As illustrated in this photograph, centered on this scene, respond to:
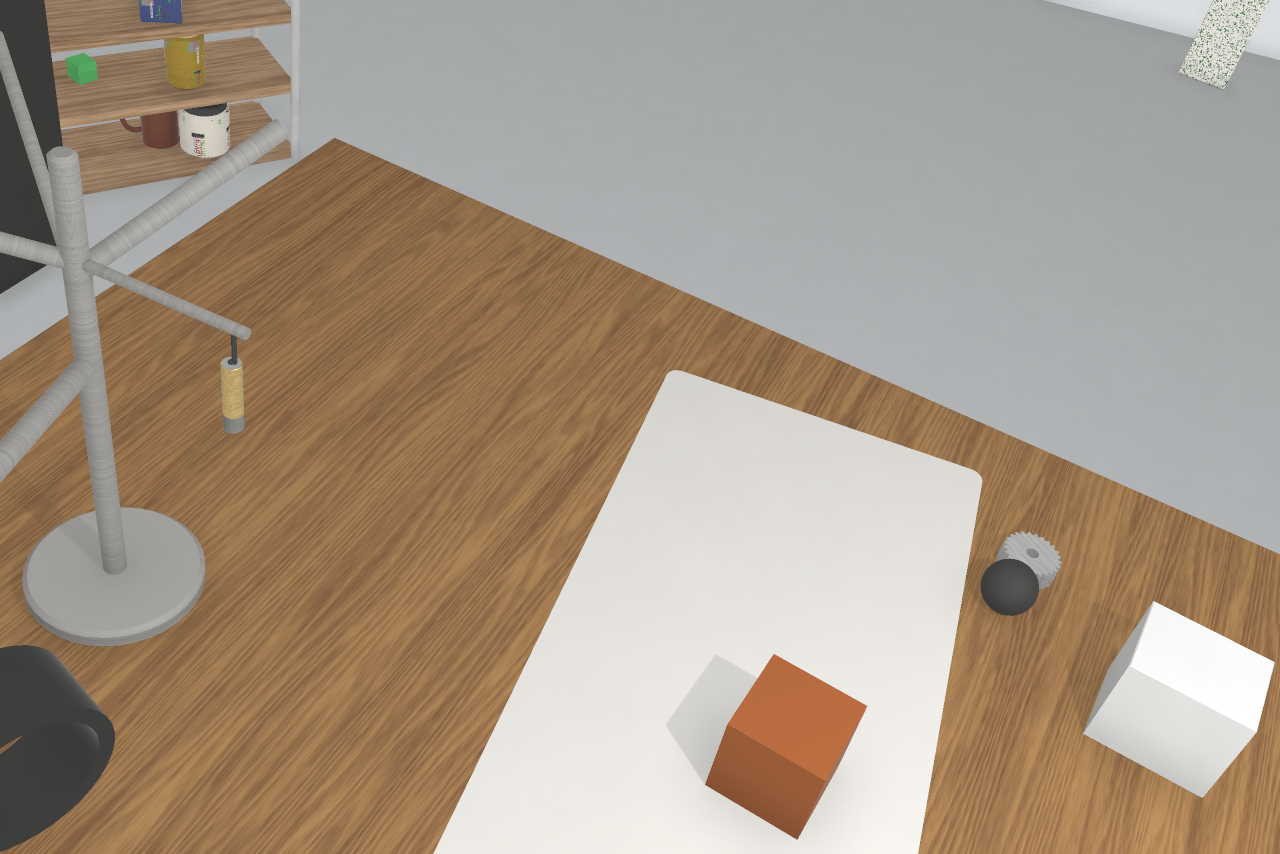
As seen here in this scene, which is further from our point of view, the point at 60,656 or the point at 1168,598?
the point at 1168,598

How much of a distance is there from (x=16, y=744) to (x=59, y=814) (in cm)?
4.7

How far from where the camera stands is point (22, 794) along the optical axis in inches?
27.36

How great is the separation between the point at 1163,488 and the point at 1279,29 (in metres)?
2.039

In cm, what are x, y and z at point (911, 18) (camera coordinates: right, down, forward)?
(71.2, -107.1, 356.2)

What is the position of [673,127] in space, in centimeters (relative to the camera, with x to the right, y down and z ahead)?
(7.2, -64.7, 293.3)

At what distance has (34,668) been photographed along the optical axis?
66.2cm

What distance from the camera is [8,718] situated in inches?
24.86

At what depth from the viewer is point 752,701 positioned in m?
0.787

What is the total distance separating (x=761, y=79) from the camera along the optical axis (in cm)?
316.6

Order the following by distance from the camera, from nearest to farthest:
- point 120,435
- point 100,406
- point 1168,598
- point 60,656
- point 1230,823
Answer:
point 100,406 < point 60,656 < point 1230,823 < point 120,435 < point 1168,598

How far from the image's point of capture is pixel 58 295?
2.197 m

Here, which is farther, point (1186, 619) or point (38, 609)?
point (1186, 619)

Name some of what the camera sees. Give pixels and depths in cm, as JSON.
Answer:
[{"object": "cube", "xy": [784, 745], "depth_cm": 76.9}, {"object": "battery", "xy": [232, 395], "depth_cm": 68.5}]

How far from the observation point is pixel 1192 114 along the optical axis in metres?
3.432

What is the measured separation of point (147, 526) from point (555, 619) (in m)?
0.267

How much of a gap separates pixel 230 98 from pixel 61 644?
182.7 centimetres

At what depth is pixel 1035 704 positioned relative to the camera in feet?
2.970
